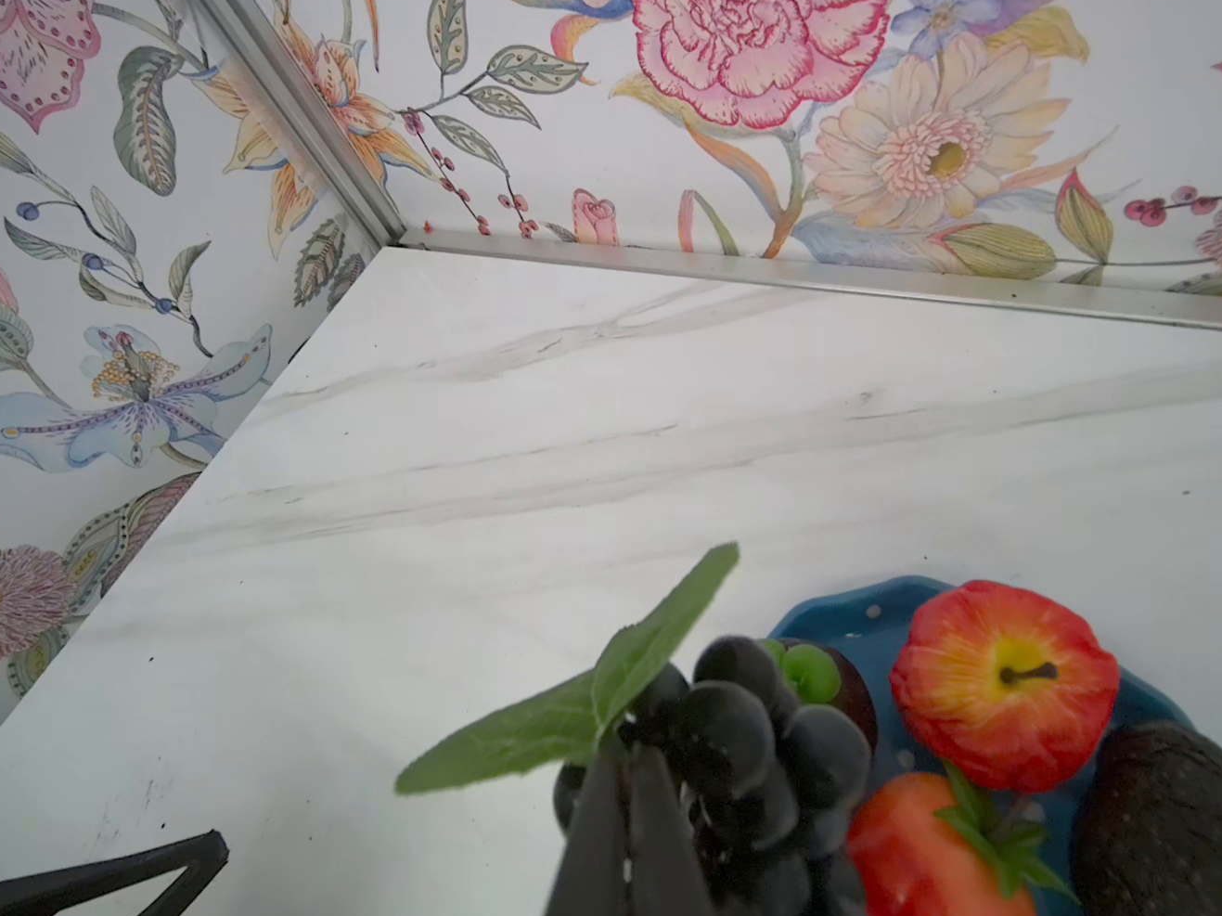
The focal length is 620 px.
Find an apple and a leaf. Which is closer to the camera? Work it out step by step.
Apple: pixel (1008, 678), depth ≈ 21.1 cm
Leaf: pixel (141, 133), depth ≈ 48.7 cm
Compare the depths: 21.1 < 48.7
Closer to the camera: apple
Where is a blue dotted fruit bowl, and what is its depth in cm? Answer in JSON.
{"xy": [859, 620], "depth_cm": 29.2}
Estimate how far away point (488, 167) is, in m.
0.542
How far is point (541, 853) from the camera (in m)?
0.297
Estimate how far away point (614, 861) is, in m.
0.072
